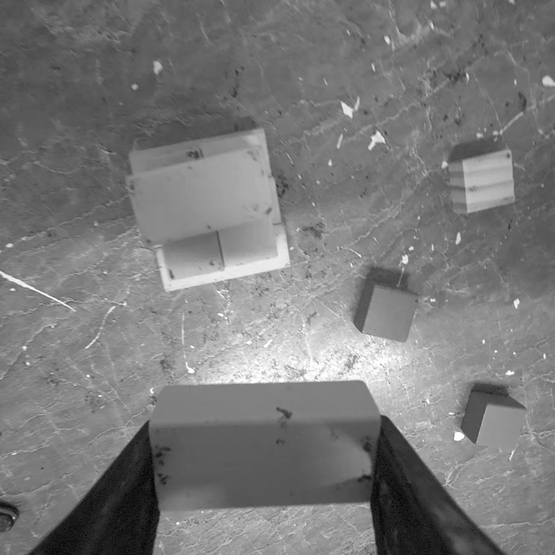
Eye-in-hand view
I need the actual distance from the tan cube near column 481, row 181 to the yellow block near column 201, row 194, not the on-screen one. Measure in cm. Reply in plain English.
The distance is about 16.3 centimeters.

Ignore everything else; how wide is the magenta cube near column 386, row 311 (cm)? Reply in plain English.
Roughly 3.4 centimeters.

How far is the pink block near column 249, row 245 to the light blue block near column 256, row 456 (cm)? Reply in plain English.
About 9.9 centimeters.

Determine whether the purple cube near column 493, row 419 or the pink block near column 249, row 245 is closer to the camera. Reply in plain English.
It looks like the pink block is nearer.

